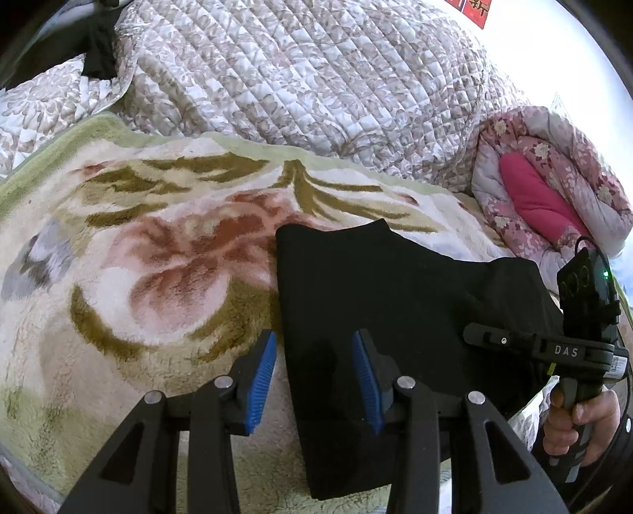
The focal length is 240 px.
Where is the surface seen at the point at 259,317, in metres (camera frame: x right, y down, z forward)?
(-0.035, 0.029, 0.153)

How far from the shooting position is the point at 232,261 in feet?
0.601

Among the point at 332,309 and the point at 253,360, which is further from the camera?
the point at 332,309

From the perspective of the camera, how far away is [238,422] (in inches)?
2.46

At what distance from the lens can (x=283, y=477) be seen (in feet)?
0.292

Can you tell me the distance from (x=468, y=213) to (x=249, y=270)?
45.1 centimetres

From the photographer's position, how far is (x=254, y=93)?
1.120 feet

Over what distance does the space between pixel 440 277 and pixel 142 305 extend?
26.1 centimetres

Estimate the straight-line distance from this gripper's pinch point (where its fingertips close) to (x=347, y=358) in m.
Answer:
0.026

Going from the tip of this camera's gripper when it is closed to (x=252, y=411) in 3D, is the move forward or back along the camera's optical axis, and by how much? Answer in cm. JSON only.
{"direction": "back", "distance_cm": 6.1}

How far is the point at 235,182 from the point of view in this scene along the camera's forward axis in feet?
0.936

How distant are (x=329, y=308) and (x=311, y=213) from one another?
153 mm

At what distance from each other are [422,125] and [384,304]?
0.480m

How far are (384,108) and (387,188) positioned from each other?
7.34 inches

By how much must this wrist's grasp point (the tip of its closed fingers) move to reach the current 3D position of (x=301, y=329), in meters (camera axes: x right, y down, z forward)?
(-0.006, 0.000, 0.012)

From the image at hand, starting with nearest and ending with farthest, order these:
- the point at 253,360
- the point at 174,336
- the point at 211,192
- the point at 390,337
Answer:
the point at 253,360 < the point at 174,336 < the point at 390,337 < the point at 211,192

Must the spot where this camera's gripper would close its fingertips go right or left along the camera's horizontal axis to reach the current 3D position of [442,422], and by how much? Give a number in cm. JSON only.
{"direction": "right", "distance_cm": 4.5}

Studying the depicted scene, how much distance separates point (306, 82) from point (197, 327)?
1.487 feet

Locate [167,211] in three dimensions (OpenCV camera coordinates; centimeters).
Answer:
(-14.6, -6.1, 20.9)

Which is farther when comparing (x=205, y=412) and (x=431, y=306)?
(x=431, y=306)

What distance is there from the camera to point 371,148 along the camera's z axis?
451 millimetres

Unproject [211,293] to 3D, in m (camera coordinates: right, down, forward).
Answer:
(-0.072, 0.015, 0.162)

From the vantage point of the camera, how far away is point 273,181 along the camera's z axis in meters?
0.299

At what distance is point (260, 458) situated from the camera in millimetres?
94

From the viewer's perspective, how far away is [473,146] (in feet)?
1.545

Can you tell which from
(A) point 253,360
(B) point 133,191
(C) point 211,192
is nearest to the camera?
(A) point 253,360

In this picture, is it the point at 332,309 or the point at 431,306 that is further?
the point at 431,306
